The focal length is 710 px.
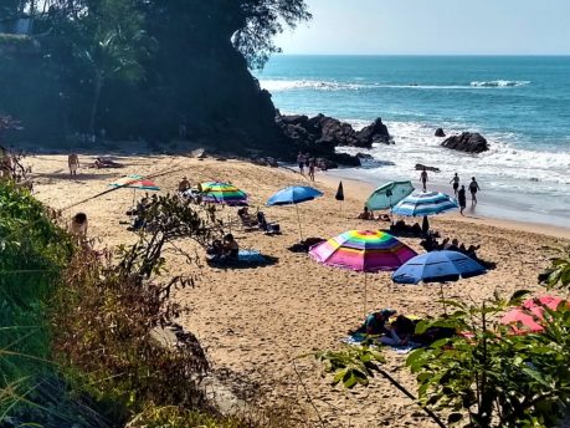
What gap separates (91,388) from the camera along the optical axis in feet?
17.6

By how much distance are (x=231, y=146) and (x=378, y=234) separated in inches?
1097

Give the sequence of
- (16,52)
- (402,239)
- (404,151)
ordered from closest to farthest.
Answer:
(402,239)
(16,52)
(404,151)

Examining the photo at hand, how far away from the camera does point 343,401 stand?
924 centimetres

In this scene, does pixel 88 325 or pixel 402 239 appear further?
pixel 402 239

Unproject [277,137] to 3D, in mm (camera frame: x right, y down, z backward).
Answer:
(-415, -4787, -44151)

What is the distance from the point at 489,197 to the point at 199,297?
1793 centimetres

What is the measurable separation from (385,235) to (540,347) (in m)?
12.5

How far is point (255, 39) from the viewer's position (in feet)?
157

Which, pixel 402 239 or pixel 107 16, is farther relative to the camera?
pixel 107 16

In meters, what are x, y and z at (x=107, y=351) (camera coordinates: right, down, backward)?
(-1.36, 1.04, -5.81)

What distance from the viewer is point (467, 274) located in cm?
1384

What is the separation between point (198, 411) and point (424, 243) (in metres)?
12.0

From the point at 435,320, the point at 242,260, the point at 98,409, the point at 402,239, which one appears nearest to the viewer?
the point at 435,320

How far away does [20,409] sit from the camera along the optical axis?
413cm

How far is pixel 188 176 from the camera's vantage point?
88.4 feet

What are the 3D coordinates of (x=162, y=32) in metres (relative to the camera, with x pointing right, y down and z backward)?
(-7.78, -11.53, -45.04)

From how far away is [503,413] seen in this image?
7.21 feet

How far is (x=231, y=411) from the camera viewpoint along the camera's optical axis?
19.3 ft

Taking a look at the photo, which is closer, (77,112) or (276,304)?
(276,304)

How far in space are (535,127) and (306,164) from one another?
86.7 ft

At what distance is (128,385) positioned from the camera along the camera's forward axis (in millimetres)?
5555

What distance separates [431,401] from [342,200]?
23.7m
